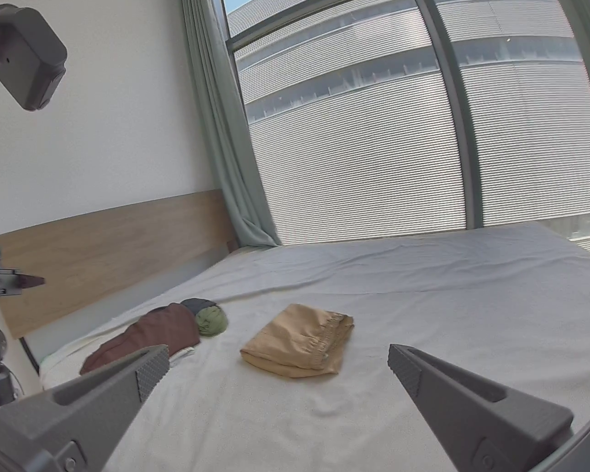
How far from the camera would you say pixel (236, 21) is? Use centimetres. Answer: approximately 150.4cm
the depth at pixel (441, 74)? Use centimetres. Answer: approximately 110.6cm
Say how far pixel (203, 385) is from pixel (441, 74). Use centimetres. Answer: approximately 181.3cm
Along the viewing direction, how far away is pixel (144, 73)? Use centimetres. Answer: approximately 115.9cm
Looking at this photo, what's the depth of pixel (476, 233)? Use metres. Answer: approximately 1.069m
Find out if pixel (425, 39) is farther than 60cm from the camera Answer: yes
